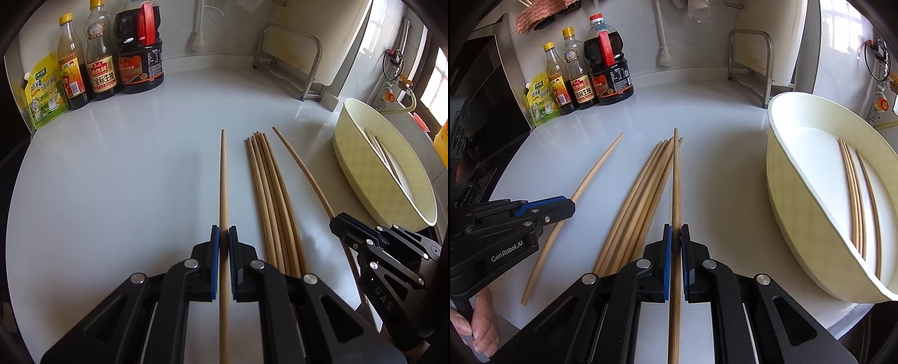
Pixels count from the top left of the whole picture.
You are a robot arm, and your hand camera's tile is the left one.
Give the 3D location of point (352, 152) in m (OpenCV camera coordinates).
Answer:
(0.178, -0.048, 0.183)

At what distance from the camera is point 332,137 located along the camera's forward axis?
0.914 ft

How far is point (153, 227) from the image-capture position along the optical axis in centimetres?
15.3

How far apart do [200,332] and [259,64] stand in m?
0.601

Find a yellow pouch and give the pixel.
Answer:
[46, 90]

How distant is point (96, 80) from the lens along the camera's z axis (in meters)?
0.231

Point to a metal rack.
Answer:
(291, 56)

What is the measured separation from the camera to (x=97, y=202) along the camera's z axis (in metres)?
0.156

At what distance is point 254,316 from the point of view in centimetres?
11.7

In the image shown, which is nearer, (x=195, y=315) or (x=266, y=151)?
(x=195, y=315)

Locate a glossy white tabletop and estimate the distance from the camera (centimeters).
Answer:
(126, 173), 18.1 centimeters

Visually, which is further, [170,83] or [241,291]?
[170,83]

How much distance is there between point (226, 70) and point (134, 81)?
25.3 cm

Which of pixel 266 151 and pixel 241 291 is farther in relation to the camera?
pixel 266 151

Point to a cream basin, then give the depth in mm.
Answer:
(352, 157), 184 mm

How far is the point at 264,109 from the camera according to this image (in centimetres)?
29.1

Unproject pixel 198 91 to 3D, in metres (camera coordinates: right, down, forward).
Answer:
(-0.050, -0.191, 0.303)

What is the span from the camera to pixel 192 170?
19.4 centimetres

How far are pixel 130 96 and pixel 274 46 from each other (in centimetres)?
39.1

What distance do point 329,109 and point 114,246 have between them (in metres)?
0.515

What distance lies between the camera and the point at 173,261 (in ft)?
0.454
